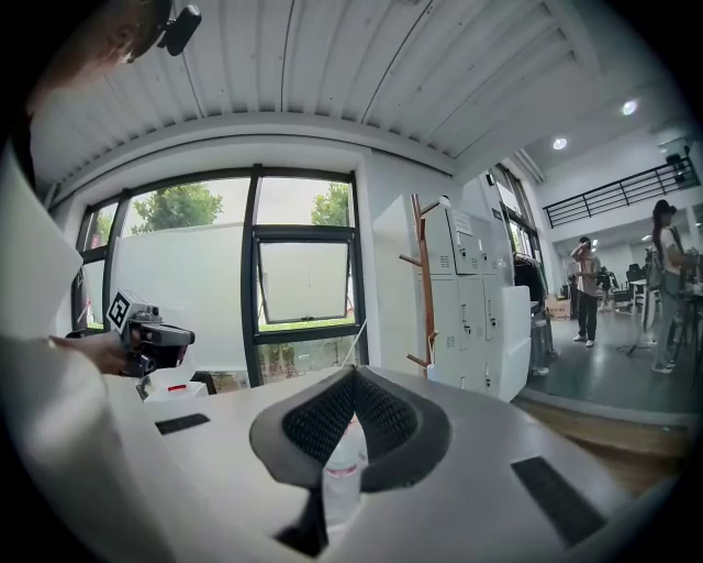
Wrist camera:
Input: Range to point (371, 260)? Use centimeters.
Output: 127.7
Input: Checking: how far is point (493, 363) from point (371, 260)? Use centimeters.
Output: 125.0
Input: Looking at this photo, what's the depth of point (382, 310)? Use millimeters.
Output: 1124
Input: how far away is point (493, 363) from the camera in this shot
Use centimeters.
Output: 95.7
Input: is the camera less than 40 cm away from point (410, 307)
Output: No
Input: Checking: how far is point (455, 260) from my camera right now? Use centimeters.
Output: 89.7
